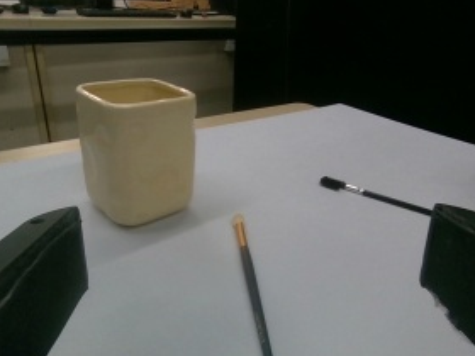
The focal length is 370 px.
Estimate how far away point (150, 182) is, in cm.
30.4
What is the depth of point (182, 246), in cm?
30.6
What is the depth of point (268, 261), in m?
0.294
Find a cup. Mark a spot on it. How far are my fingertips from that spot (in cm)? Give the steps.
Where the fingertips would meet: at (249, 220), depth ≈ 11.4 cm
Cup: at (136, 112), depth ≈ 27.1 cm
Ahead = object depth − fingertip depth = 27.1 − 11.4 = 15.7 cm
Right of the fingertips ≈ -7.0 cm
Down from the fingertips ≈ -6.9 cm
Straight-line distance = √(ahead² + right² + down²) = √(15.7² + (-7.0)² + (-6.9)²) = 18.5 cm
